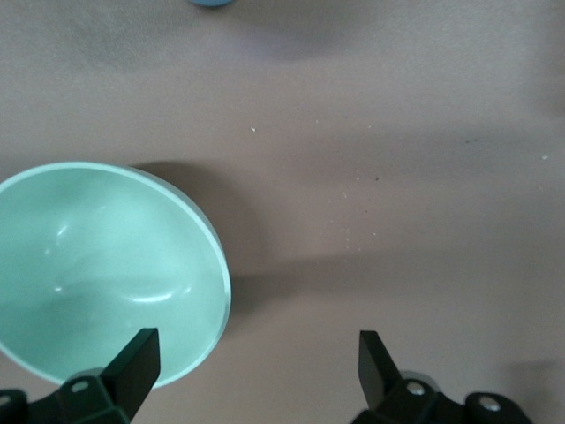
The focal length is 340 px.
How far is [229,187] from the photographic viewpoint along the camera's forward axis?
0.724 ft

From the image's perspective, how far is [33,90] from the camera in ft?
0.645

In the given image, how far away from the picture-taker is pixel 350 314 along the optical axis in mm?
256

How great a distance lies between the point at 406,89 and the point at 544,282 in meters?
0.183

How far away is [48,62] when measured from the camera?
19.2 cm

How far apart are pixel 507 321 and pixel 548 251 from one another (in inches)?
2.48

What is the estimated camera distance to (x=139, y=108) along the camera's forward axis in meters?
0.203

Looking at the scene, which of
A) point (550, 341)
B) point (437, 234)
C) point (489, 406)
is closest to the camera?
point (489, 406)

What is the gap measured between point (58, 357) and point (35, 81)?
16.5 centimetres

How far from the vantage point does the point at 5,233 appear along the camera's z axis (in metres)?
0.186

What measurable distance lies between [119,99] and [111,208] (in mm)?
66

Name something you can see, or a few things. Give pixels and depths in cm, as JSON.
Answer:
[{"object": "pale green bowl", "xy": [97, 274], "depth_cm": 22.7}]

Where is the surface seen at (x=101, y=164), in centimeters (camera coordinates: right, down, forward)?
(-9.1, -2.4, 16.8)

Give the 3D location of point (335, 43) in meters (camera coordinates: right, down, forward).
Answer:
(0.029, -0.099, 0.198)

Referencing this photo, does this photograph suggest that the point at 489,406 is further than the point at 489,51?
No

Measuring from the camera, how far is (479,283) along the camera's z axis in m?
0.254

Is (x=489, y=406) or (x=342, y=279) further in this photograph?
(x=342, y=279)

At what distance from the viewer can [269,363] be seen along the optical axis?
0.872ft
